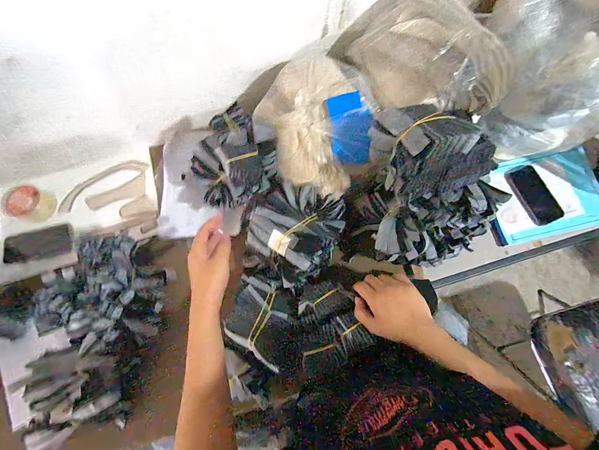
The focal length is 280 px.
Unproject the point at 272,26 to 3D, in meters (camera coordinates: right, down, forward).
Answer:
(-0.059, -0.437, 0.619)

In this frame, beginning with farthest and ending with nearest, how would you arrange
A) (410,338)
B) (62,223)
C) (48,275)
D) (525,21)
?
(62,223), (525,21), (48,275), (410,338)

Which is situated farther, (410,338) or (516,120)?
(516,120)

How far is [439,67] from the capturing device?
55.2cm

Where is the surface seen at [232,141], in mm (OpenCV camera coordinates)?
(-138, -171, 576)

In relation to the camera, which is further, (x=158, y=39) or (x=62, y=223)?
(x=62, y=223)

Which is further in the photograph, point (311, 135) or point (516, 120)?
point (516, 120)

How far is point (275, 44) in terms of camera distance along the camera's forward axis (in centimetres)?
64.0

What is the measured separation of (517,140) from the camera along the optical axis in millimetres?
672

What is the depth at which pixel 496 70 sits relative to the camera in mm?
517

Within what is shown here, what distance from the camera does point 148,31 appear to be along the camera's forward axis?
629 millimetres

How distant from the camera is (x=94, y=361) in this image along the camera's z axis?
0.586 meters

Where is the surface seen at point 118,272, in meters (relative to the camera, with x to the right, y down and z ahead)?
(-0.332, 0.087, 0.515)

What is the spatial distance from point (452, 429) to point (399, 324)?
181mm

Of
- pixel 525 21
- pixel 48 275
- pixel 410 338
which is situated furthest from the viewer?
pixel 525 21

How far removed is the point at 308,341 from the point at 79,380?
0.476 metres

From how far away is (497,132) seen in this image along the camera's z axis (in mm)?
673

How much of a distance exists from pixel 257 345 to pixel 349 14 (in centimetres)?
69.3

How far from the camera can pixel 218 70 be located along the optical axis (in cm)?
67.7

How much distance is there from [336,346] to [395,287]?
0.149m

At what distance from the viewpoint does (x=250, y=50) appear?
2.137 feet

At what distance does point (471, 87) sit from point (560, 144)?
0.342 metres

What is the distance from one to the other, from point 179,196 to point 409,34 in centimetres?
63.4
